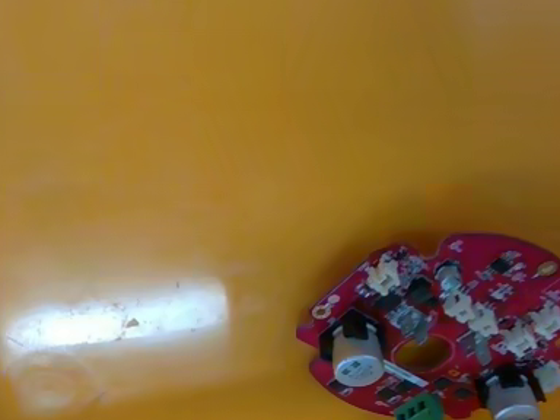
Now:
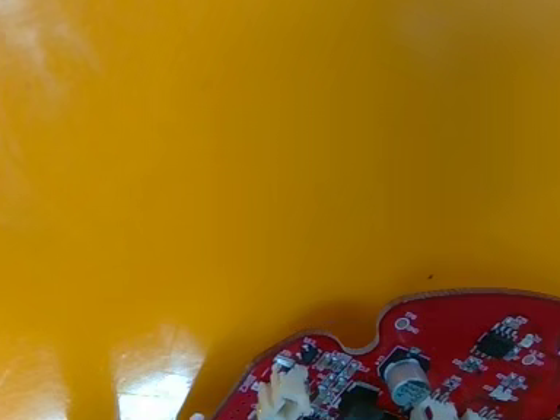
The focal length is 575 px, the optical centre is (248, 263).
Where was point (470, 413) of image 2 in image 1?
[478, 303]
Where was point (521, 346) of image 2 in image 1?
[513, 269]
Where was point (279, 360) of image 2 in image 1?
[384, 256]
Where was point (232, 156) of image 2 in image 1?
[380, 142]
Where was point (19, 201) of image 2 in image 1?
[264, 150]
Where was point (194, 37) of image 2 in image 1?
[378, 79]
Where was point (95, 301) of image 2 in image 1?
[286, 209]
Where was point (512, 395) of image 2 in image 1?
[503, 297]
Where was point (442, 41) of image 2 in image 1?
[505, 98]
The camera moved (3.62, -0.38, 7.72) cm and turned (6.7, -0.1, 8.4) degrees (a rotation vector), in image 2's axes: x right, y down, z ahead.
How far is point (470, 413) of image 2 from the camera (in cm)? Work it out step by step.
In image 1: (478, 303)
Lens distortion: small
With the camera's turn undone = (478, 303) rotated by (-6.7, 0.1, -8.4) degrees = (490, 336)
Parallax in y = 336 - 413 = -77 px
Pixels from centre = 336 - 263 = 73 px
Depth = (focal length · move down - pixels from centre · move ahead) / parallax = (575 · (-0.38) - 73 · 7.72) / (-77) = (-218.5 - 563.56) / (-77) = -782.06 / (-77) = 10.2 cm
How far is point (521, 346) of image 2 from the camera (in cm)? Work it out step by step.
In image 1: (513, 269)
Lens distortion: small
With the camera's turn undone = (513, 269) rotated by (-6.7, 0.1, -8.4) degrees = (518, 297)
Parallax in y = 297 - 346 = -49 px
Pixels from centre = 297 - 263 = 34 px
Depth = (focal length · move down - pixels from centre · move ahead) / parallax = (575 · (-0.38) - 34 · 7.72) / (-49) = (-218.5 - 262.48) / (-49) = -480.98 / (-49) = 9.8 cm
